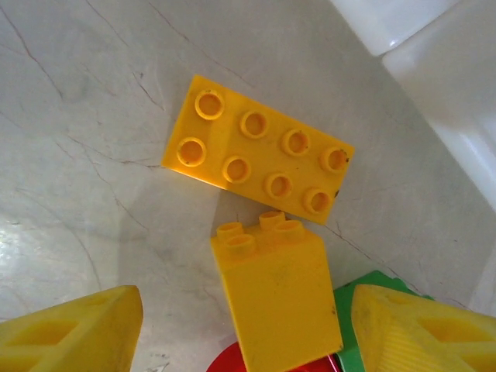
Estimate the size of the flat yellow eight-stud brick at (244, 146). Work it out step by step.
Actual size ≈ 6.2 cm
Edge pixels: (177, 119), (339, 185)
Apparent size = sqrt((339 - 177)^2 + (185 - 119)^2) = 175 px
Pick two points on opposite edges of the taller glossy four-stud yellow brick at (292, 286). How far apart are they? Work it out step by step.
Actual size ≈ 3.2 cm
Edge pixels: (229, 305), (330, 276)
Apparent size = sqrt((330 - 229)^2 + (305 - 276)^2) = 105 px
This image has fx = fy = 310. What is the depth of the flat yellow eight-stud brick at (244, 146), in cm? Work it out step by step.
Distance = focal length * actual size / apparent size = 310 * 6.2 / 175 = 11.0 cm
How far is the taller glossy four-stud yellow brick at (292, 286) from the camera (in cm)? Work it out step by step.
Distance = focal length * actual size / apparent size = 310 * 3.2 / 105 = 9.4 cm
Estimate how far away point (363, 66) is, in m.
0.120
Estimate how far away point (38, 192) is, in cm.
10.0
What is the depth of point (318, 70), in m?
0.116
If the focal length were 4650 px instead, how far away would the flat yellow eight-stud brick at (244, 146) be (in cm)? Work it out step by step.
Distance = focal length * actual size / apparent size = 4650 * 6.2 / 175 = 164.7 cm
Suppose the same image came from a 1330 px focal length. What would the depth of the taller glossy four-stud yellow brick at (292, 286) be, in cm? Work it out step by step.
Distance = focal length * actual size / apparent size = 1330 * 3.2 / 105 = 40.5 cm
